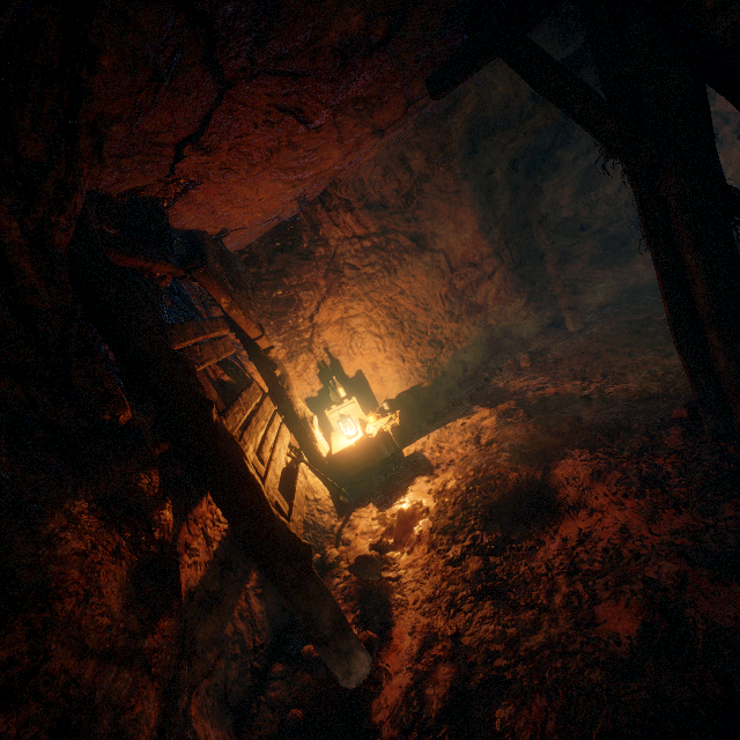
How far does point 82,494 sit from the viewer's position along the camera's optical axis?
6.82 feet

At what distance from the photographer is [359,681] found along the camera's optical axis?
10.2 feet

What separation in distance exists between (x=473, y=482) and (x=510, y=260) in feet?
17.2

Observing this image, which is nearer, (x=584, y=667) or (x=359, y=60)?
(x=584, y=667)

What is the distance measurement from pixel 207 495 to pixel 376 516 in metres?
2.18

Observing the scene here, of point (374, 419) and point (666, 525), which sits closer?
point (666, 525)

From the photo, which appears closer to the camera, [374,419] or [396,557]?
[396,557]

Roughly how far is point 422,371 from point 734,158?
8353 millimetres

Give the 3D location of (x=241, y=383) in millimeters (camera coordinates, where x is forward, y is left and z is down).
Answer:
(5344, 1862, 192)

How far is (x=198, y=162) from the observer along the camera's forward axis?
3.41 meters

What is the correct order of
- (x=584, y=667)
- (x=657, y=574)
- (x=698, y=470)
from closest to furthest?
(x=584, y=667) < (x=657, y=574) < (x=698, y=470)

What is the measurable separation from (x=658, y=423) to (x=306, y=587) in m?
4.08

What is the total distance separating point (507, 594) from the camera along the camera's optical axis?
3.24 m

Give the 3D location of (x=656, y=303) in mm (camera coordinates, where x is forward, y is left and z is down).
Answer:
(7062, -5462, -1269)

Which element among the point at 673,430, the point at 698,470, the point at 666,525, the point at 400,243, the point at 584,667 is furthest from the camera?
the point at 400,243

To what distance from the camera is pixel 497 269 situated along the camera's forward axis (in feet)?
25.5

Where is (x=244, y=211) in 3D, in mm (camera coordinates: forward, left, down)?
(5184, 1758, -2227)

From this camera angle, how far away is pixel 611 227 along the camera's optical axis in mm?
7633

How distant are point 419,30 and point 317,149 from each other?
161 centimetres

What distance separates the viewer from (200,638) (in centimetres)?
309

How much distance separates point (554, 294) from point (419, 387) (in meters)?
3.90

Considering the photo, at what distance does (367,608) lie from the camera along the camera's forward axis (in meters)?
3.78

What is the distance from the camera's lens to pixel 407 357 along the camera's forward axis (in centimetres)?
774
